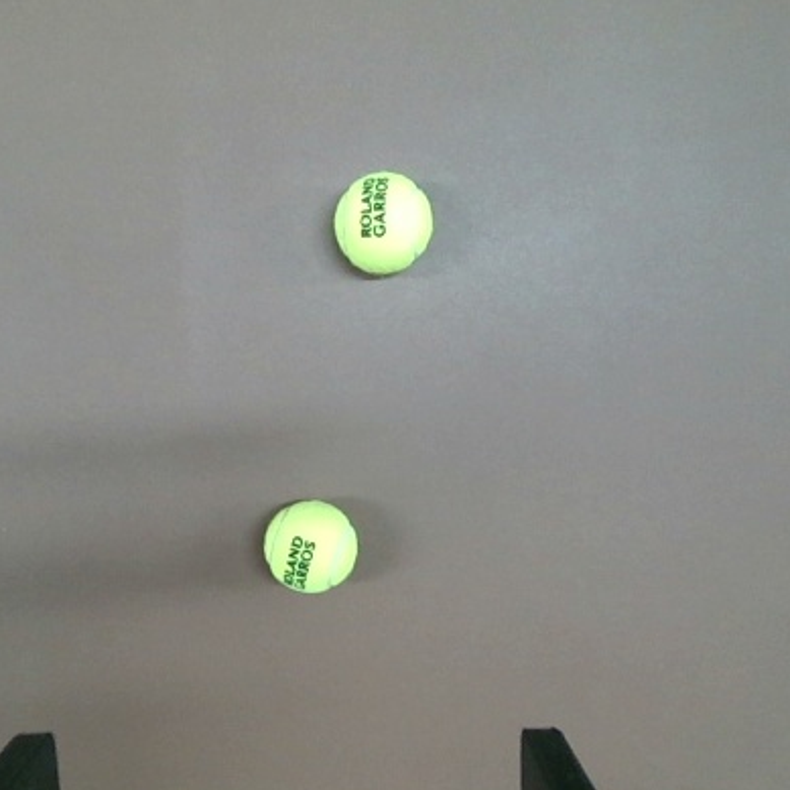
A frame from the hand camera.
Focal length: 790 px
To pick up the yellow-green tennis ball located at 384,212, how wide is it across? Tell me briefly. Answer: About 66 mm.
